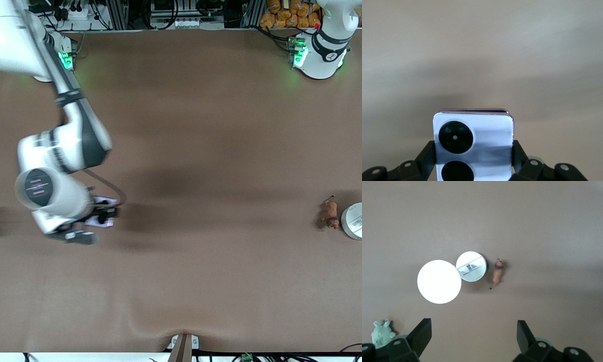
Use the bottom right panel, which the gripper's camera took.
The approach depth from the fingertips to the white round-based stand at [470, 267] is about 0.416 m.
To line the gripper up with the white round-based stand at [470, 267] in its own frame, it must move 0.049 m up.
From the fingertips, the distance to the small brown-orange lion statue at [497, 274] comes to 0.376 m.
I need to move sideways to line up with the white round-based stand at [470, 267], and the move is 0.042 m left.
